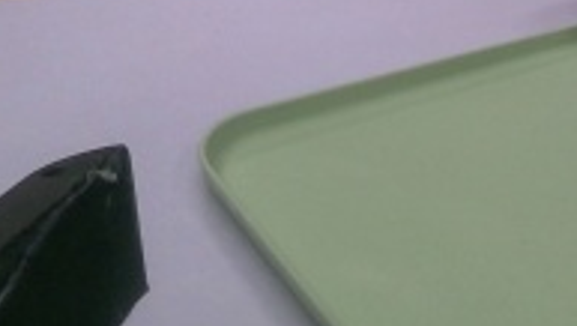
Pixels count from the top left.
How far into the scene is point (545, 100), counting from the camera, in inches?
approx. 13.1 in
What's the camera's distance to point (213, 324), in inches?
approx. 8.6 in
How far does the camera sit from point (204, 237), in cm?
approx. 25.1 cm
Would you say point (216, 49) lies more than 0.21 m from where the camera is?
yes
